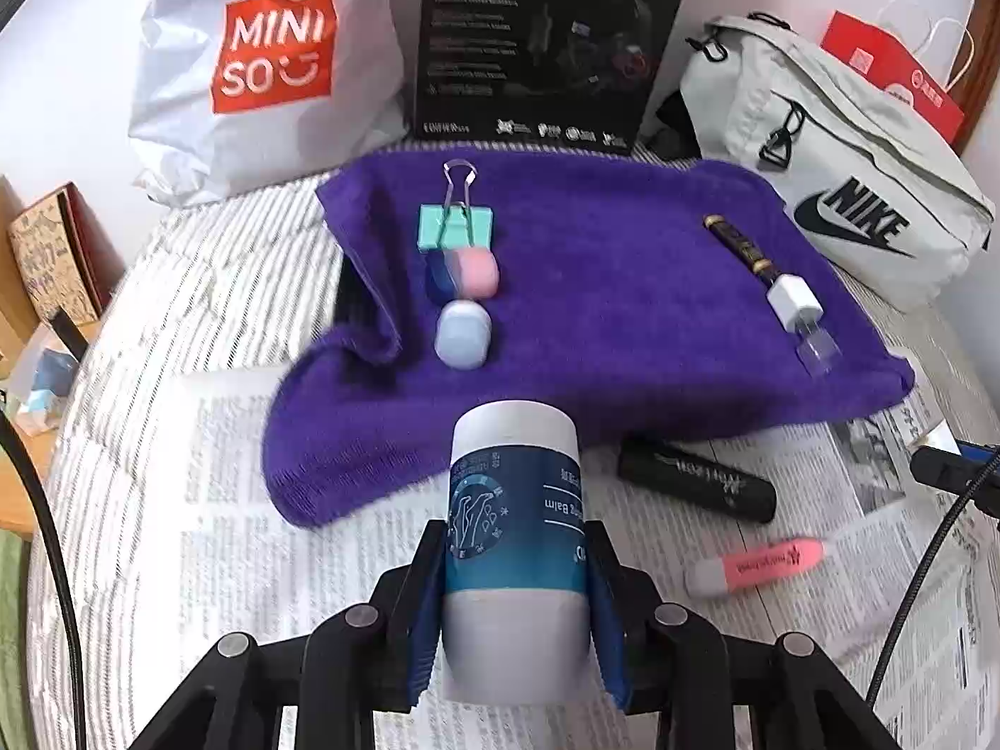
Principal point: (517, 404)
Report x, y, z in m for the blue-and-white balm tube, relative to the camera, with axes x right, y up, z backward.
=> (0.000, -0.029, -0.092)
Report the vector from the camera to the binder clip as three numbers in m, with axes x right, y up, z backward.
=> (-0.034, 0.115, -0.232)
